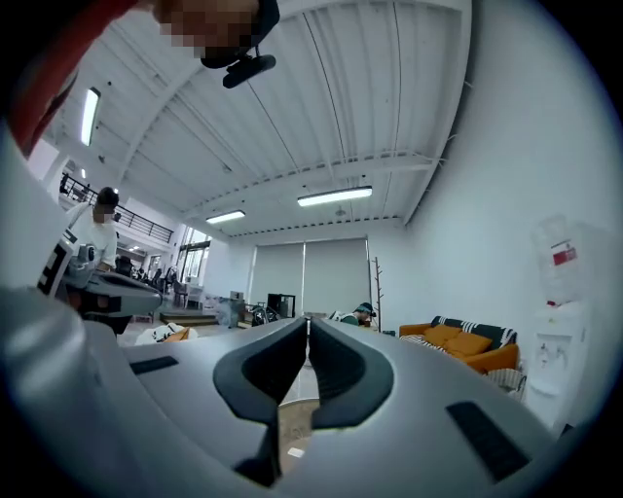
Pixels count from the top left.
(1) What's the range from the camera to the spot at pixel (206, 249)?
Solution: 4.713 meters
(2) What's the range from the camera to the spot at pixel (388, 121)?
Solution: 1.247 meters
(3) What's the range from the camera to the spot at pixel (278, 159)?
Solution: 1.852 meters
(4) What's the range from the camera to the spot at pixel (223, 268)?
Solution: 4.281 meters
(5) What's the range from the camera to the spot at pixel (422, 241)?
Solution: 2.413 meters
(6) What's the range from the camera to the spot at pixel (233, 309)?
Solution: 3.278 meters
